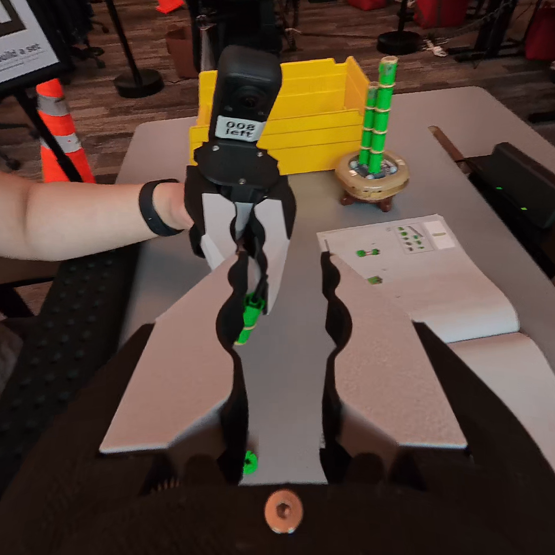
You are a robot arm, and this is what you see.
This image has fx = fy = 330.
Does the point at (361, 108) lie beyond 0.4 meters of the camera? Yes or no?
yes

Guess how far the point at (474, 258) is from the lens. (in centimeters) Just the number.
40.1

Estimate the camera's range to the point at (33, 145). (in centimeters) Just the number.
221.4

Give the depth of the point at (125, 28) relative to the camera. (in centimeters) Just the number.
397.1

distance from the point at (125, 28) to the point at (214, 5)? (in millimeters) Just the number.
3234

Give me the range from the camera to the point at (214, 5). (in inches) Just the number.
63.0

